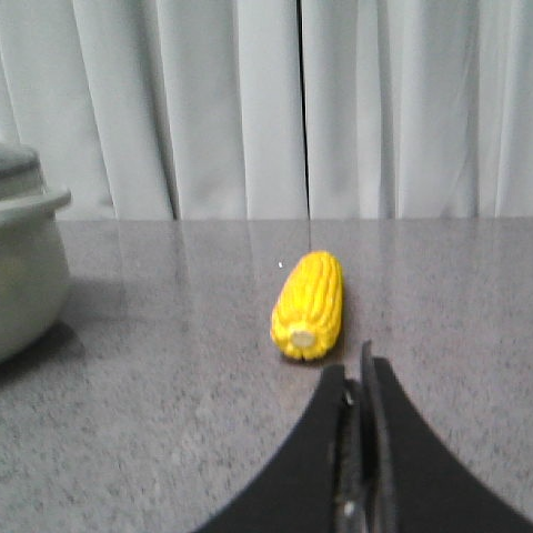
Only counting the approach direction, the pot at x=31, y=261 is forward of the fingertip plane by 0.27 metres.
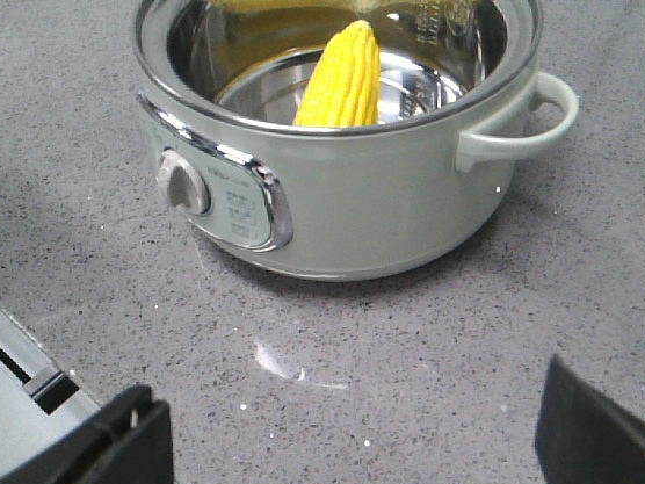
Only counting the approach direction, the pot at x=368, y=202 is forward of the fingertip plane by 0.20 metres.
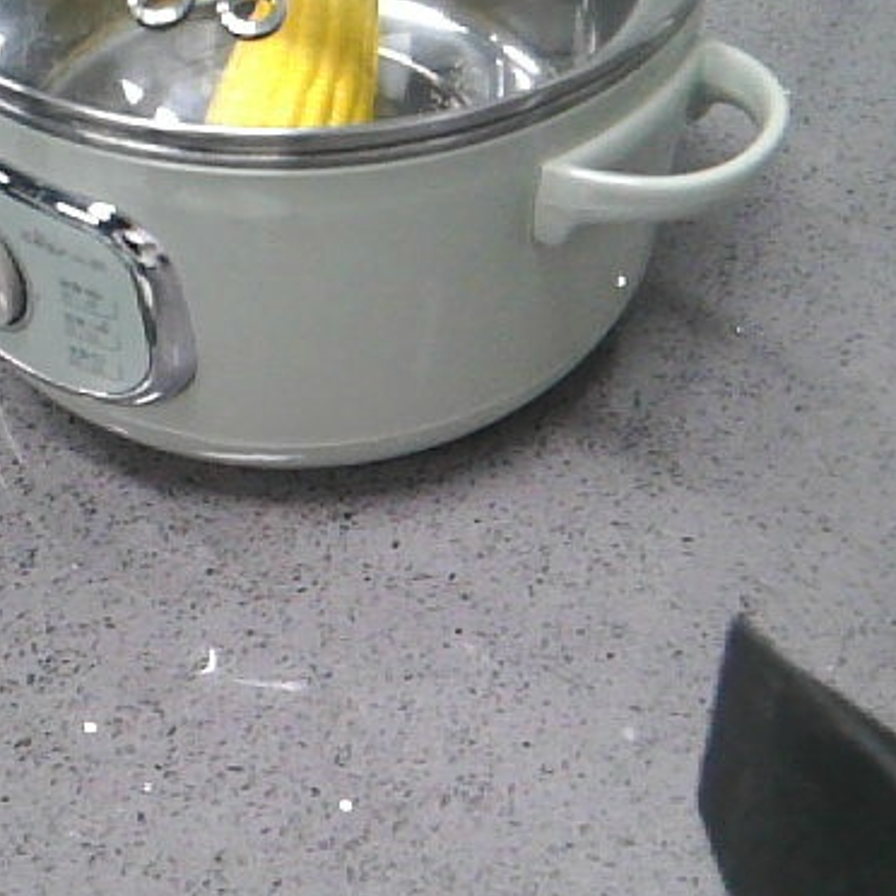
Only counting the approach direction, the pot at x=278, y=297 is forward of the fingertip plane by 0.19 metres.
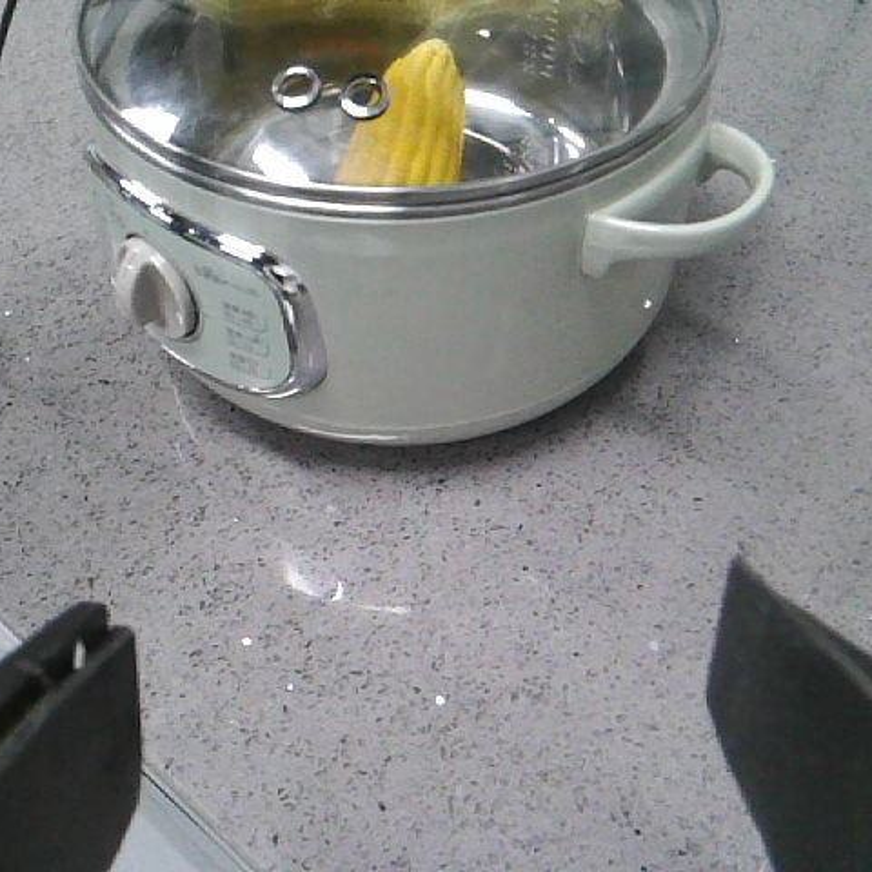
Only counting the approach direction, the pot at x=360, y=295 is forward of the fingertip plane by 0.19 metres.
